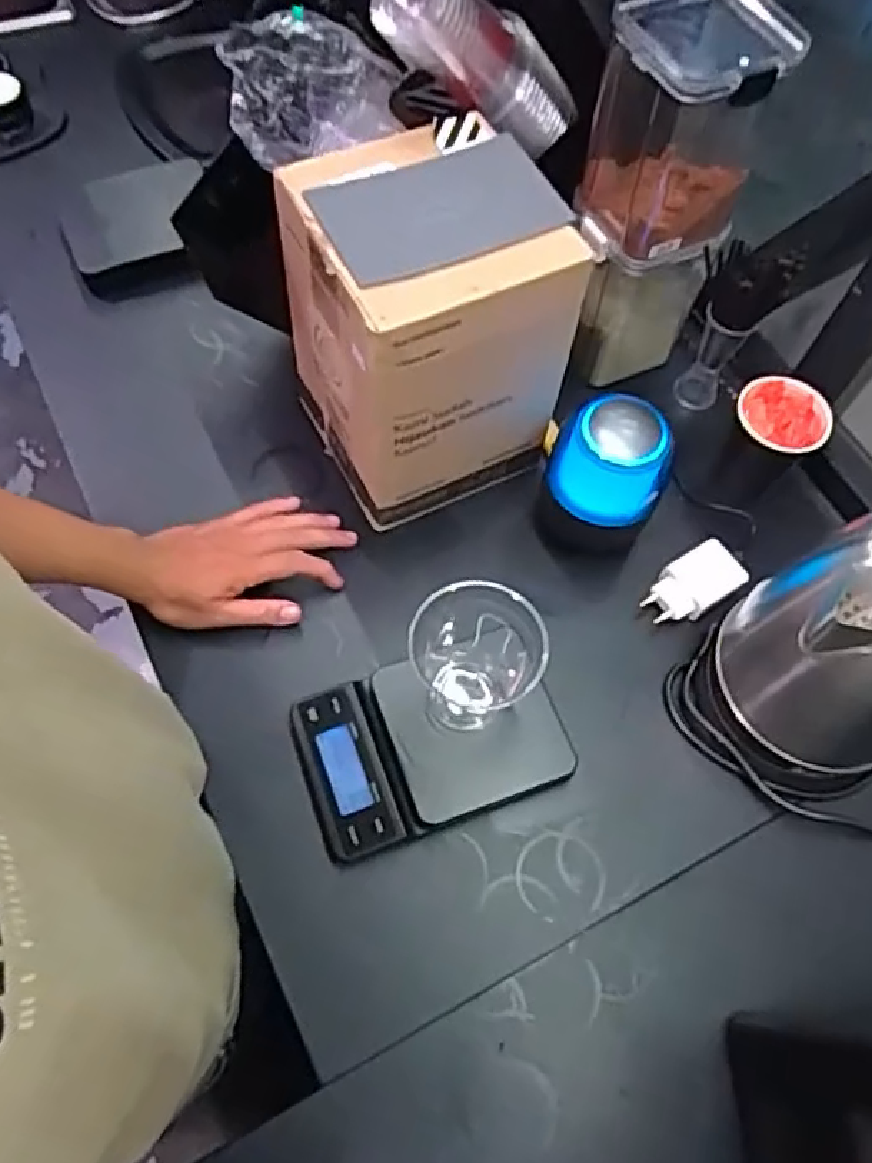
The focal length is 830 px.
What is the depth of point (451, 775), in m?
0.620
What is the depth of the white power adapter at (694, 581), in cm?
71.6
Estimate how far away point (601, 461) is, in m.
0.630
